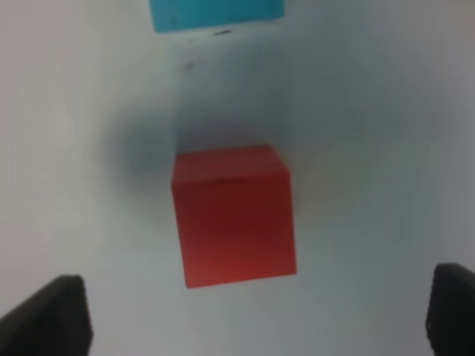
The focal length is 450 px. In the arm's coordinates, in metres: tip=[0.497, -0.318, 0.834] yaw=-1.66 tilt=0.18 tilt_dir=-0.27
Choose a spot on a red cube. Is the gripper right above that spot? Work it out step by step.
Red cube: at (234, 215)
Spot straight below the gripper: (239, 241)
Offset right in the image ≈ -0.002 m
Offset up in the image ≈ 0.010 m
Image right, in the arm's axes = (cos(yaw), sin(yaw)) = (cos(-1.66), sin(-1.66)) = (-0.089, -0.996)
Image up, in the arm's axes = (-sin(yaw), cos(yaw)) = (0.996, -0.089)
Move = offset right × image right + offset up × image up = -0.002 × (-0.089, -0.996) + 0.010 × (0.996, -0.089) = (0.010, 0.001) m
Goal = tip + move = (0.497, -0.318) + (0.010, 0.001) = (0.507, -0.317) m
Distance to move = √(0.010² + 0.001²) = 0.010 m
Lined up (within 0.02 m)? 0.010 < 0.02, so yes
